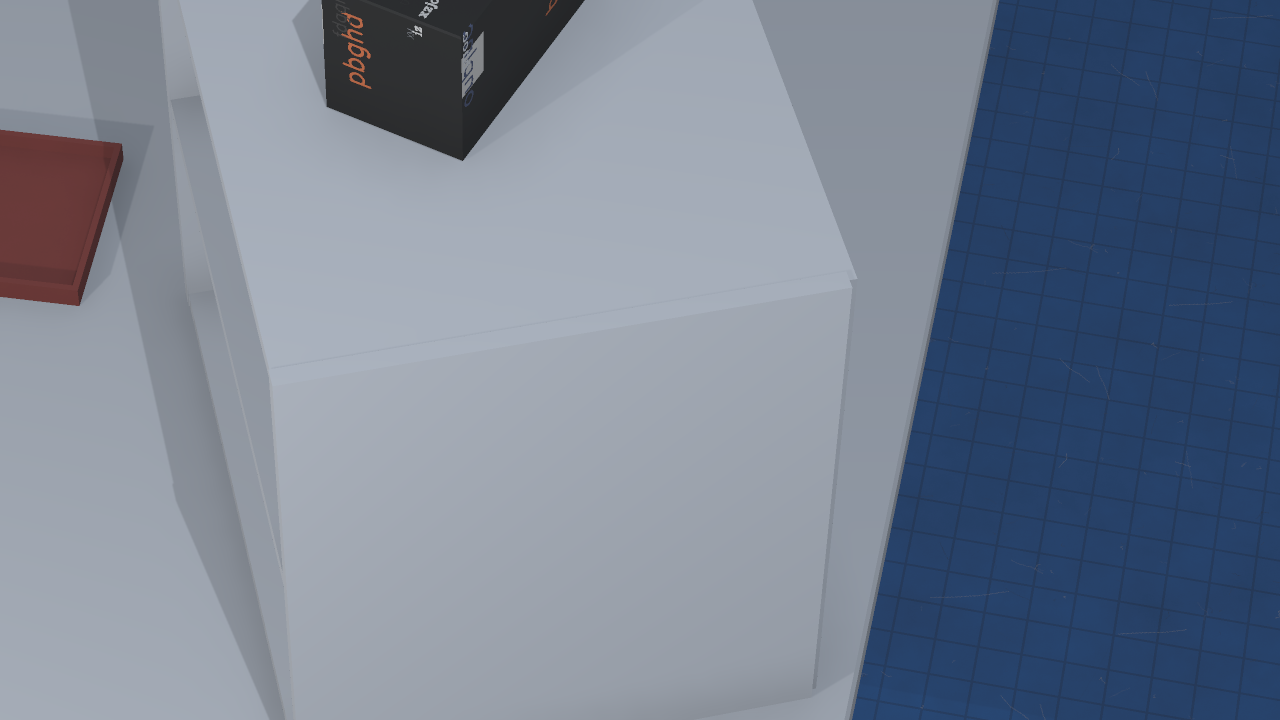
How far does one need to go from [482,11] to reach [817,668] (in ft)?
1.252

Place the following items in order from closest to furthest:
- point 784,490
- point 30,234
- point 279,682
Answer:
point 784,490, point 279,682, point 30,234

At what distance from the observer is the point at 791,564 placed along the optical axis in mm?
1735

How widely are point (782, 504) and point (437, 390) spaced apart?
0.190 metres

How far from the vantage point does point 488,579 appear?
66.49 inches

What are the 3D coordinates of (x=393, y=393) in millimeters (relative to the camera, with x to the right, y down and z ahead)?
(-99, 13, 1580)

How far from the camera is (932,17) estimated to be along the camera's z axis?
2109 millimetres

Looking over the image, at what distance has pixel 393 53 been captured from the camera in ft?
5.292

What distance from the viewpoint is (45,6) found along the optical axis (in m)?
2.097

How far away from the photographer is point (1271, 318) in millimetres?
2860

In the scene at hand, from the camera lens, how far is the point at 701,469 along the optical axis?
65.64 inches

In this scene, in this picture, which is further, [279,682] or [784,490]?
[279,682]

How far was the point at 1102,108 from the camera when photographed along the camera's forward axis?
9.823 ft

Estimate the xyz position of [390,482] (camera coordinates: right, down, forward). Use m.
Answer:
(-0.103, 0.050, 1.623)

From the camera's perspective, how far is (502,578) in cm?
169.1

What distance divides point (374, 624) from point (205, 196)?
0.239 m

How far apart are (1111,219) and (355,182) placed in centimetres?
137.0

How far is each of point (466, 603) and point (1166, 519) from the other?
1.128 meters

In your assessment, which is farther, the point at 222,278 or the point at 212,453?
the point at 212,453

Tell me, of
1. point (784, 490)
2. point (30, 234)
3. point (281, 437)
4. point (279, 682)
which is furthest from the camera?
point (30, 234)

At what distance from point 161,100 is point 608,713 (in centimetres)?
46.2

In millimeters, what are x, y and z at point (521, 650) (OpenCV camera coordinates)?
(-52, 128, 1734)
